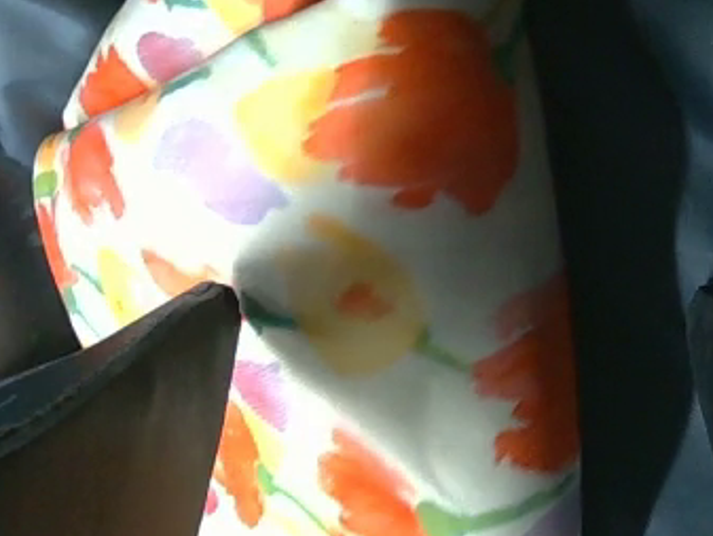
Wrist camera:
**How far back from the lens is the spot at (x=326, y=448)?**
0.158m.

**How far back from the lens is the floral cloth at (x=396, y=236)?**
0.123m.

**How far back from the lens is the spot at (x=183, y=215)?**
0.164m.

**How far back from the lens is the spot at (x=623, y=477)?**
0.159m.

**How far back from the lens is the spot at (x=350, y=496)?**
0.159m.

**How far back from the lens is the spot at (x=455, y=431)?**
0.132m.

